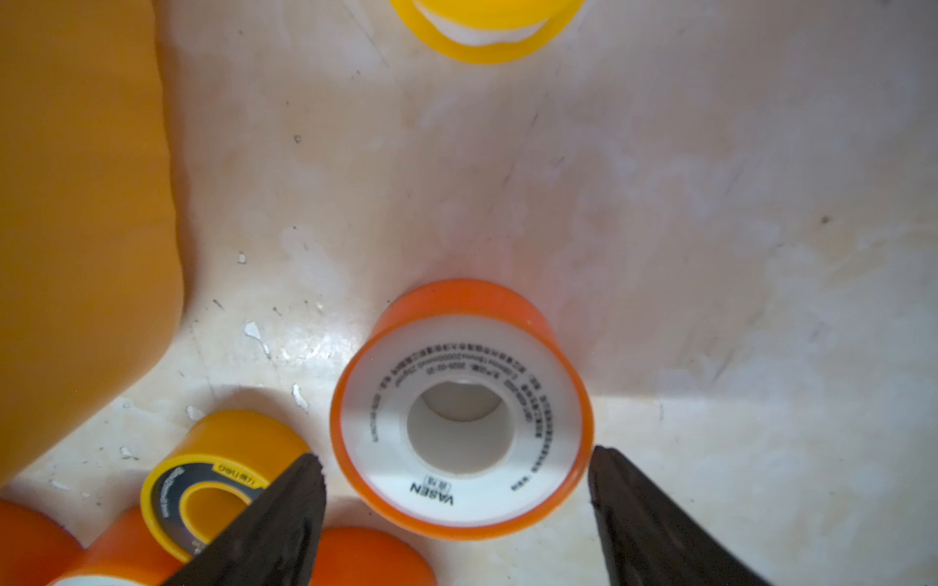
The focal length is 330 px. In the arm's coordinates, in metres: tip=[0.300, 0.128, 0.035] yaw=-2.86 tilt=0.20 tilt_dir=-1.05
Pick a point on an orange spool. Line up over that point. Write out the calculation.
Orange spool: pixel (125, 560)
Where the gripper would land: (463, 449)
Error right in the picture ≈ -0.121 m
Error up in the picture ≈ -0.048 m
Picture right, in the arm's axes = (cos(yaw), sin(yaw)) = (cos(-2.86), sin(-2.86)) = (-0.961, -0.278)
Picture up, in the arm's axes = (-sin(yaw), cos(yaw)) = (0.278, -0.961)
Move = error right × picture right + error up × picture up = -0.121 × (-0.961, -0.278) + (-0.048) × (0.278, -0.961) = (0.103, 0.080) m
New position = tip + move = (0.300, 0.128) + (0.103, 0.080) = (0.403, 0.208) m
Distance to move = √(0.103² + 0.080²) = 0.130 m
Lined up already (within 0.02 m)? 0.130 ≥ 0.02, so no
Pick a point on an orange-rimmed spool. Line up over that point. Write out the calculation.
Orange-rimmed spool: pixel (435, 448)
Where the gripper would land: (463, 449)
Error right in the picture ≈ -0.009 m
Error up in the picture ≈ -0.002 m
Picture right, in the arm's axes = (cos(yaw), sin(yaw)) = (cos(-2.86), sin(-2.86)) = (-0.961, -0.278)
Picture up, in the arm's axes = (-sin(yaw), cos(yaw)) = (0.278, -0.961)
Move = error right × picture right + error up × picture up = -0.009 × (-0.961, -0.278) + (-0.002) × (0.278, -0.961) = (0.008, 0.004) m
New position = tip + move = (0.300, 0.128) + (0.008, 0.004) = (0.308, 0.132) m
Distance to move = √(0.008² + 0.004²) = 0.009 m
Lined up already (within 0.02 m)? 0.009 < 0.02, so yes
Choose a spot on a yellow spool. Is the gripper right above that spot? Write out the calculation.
Yellow spool: pixel (239, 448)
Where the gripper would land: (463, 449)
Error right in the picture ≈ -0.076 m
Error up in the picture ≈ -0.006 m
Picture right, in the arm's axes = (cos(yaw), sin(yaw)) = (cos(-2.86), sin(-2.86)) = (-0.961, -0.278)
Picture up, in the arm's axes = (-sin(yaw), cos(yaw)) = (0.278, -0.961)
Move = error right × picture right + error up × picture up = -0.076 × (-0.961, -0.278) + (-0.006) × (0.278, -0.961) = (0.071, 0.027) m
New position = tip + move = (0.300, 0.128) + (0.071, 0.027) = (0.371, 0.155) m
Distance to move = √(0.071² + 0.027²) = 0.076 m
Lined up (within 0.02 m)? 0.076 ≥ 0.02, so no
